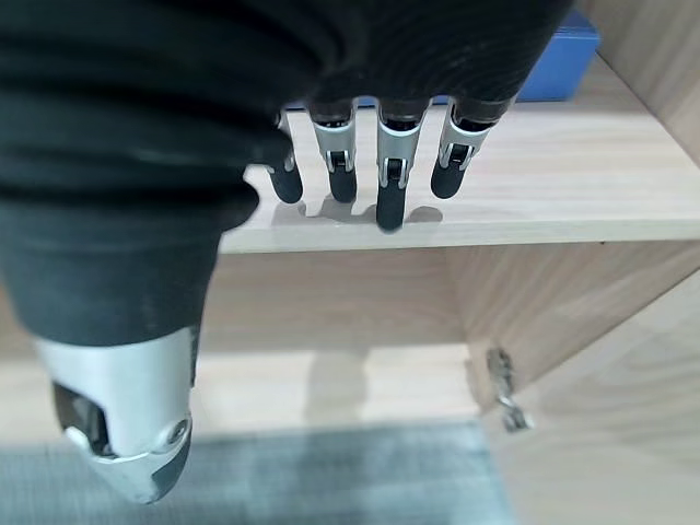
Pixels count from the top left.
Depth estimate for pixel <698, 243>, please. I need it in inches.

Depth: 8.5 in.

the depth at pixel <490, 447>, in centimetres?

It's about 49.1 cm away.

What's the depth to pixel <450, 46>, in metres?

Pixel <450, 46> sits about 0.065 m away.

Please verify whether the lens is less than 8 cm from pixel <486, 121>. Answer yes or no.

No

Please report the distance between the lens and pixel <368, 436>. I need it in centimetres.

Close to 49.6 cm.

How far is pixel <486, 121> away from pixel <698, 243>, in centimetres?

The distance is about 21.4 cm.

